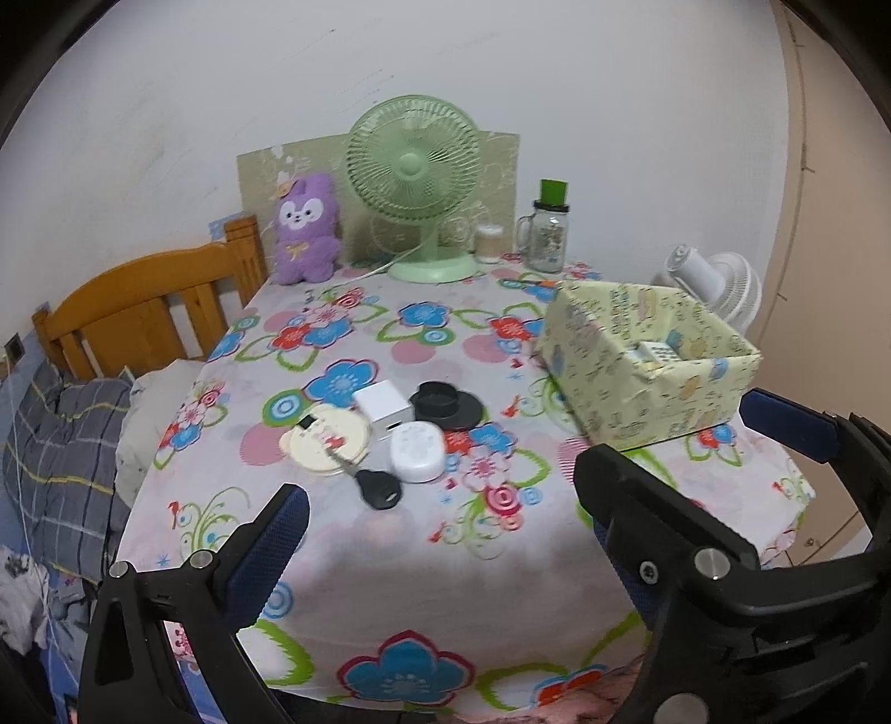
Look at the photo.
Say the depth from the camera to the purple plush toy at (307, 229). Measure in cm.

53.8 centimetres

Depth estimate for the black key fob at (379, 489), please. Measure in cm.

24.3 centimetres

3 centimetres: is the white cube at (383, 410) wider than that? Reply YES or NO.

YES

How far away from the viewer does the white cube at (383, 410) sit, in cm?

28.8 centimetres

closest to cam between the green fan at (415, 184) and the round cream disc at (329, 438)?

the round cream disc

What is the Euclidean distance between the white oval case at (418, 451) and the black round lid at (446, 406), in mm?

59 millimetres

